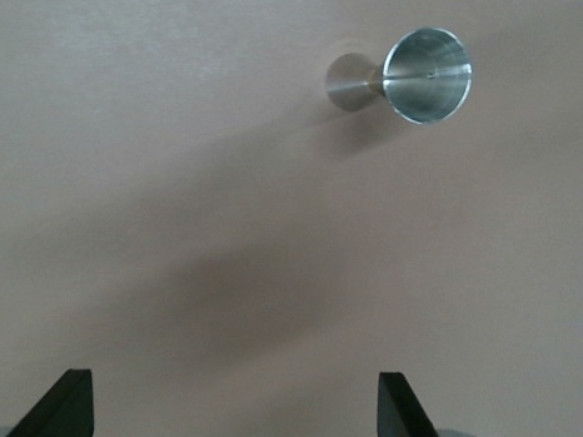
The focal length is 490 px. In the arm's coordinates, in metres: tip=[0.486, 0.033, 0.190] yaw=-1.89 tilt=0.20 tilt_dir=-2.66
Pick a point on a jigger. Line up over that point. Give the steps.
Jigger: at (423, 78)
Going straight down, the gripper lands at: (215, 223)
Error right in the picture ≈ 0.120 m
Error up in the picture ≈ 0.100 m
Picture right, in the arm's axes = (cos(yaw), sin(yaw)) = (cos(-1.89), sin(-1.89)) = (-0.314, -0.949)
Picture up, in the arm's axes = (-sin(yaw), cos(yaw)) = (0.949, -0.314)
Move = error right × picture right + error up × picture up = 0.120 × (-0.314, -0.949) + 0.100 × (0.949, -0.314) = (0.057, -0.145) m
Target = tip + move = (0.486, 0.033) + (0.057, -0.145) = (0.543, -0.112) m
Distance to move = √(0.057² + (-0.145)²) = 0.156 m
Already lined up (within 0.02 m)? 0.156 ≥ 0.02, so no
